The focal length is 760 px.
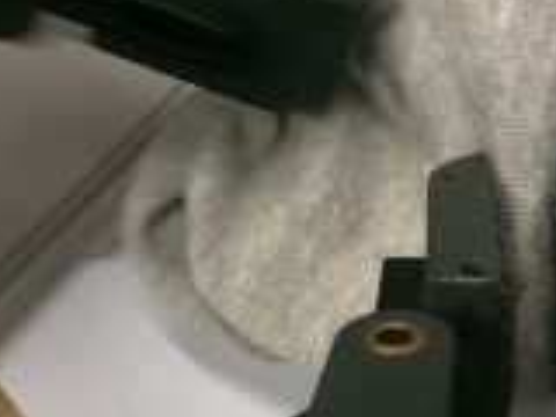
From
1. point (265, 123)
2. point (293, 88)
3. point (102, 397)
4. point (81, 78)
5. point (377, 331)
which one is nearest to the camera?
point (377, 331)

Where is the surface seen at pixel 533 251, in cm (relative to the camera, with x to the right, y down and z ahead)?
(2.8, 0.5, 8.1)

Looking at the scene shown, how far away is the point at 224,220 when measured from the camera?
11.8cm

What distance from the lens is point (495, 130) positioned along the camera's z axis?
8.6cm

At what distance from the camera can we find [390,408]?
57mm

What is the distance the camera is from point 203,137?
124 mm

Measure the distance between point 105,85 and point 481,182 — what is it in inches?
5.27

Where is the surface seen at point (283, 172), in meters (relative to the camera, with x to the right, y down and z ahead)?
(0.001, -0.005, 0.114)

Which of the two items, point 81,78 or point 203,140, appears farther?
point 81,78

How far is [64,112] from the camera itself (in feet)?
0.65

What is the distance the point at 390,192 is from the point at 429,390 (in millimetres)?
51

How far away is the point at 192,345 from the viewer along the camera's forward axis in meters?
0.15

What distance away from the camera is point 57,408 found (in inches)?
6.05

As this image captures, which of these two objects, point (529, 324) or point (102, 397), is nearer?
point (529, 324)

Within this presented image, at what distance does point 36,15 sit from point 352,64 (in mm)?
42

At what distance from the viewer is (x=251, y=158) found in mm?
121

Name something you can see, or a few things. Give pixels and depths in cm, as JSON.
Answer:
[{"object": "sock", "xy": [418, 140], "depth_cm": 10.2}]

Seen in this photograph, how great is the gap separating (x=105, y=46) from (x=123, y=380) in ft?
0.21
